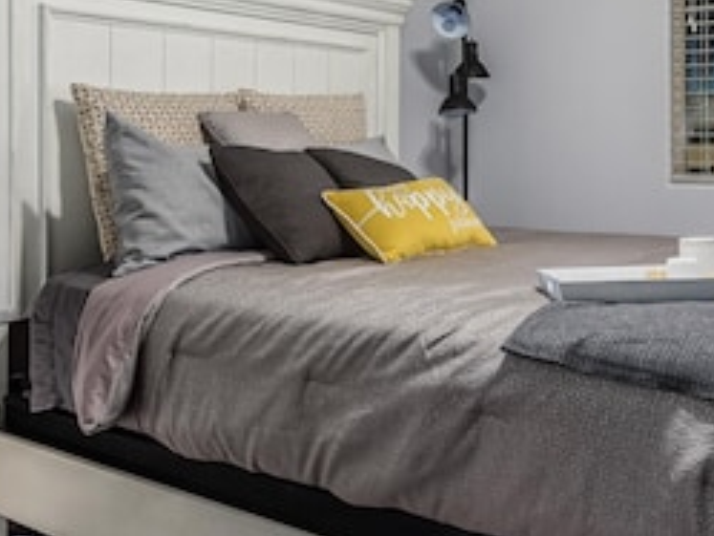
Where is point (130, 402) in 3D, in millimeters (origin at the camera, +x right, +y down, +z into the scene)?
(-472, 282, 2172)

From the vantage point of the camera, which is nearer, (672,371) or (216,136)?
(672,371)

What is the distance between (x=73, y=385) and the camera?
2.34 meters

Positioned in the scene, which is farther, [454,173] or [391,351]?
[454,173]

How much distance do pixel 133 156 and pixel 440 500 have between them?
1.35m

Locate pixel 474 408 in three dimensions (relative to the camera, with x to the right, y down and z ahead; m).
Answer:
(0.20, 0.23, 1.48)

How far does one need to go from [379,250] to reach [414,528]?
0.91 meters

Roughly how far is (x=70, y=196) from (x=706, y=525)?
2.05 meters

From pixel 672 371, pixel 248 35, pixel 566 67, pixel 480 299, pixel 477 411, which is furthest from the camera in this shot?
pixel 566 67

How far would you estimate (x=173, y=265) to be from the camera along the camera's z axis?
232 centimetres

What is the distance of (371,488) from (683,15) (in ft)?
8.21

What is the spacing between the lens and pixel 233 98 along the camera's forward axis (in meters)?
2.95

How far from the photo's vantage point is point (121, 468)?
2262mm

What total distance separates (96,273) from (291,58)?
1.14 metres

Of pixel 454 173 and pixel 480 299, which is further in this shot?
pixel 454 173

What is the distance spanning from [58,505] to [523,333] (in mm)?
1440

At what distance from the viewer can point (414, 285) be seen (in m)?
1.95

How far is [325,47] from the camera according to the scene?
3339 millimetres

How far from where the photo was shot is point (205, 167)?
2561 millimetres

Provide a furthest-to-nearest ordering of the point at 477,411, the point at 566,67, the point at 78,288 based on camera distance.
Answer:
the point at 566,67
the point at 78,288
the point at 477,411

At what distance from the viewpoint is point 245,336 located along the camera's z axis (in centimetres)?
192

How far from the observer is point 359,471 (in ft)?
5.50

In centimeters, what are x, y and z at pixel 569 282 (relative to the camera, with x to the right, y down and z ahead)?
(40, 3, 162)
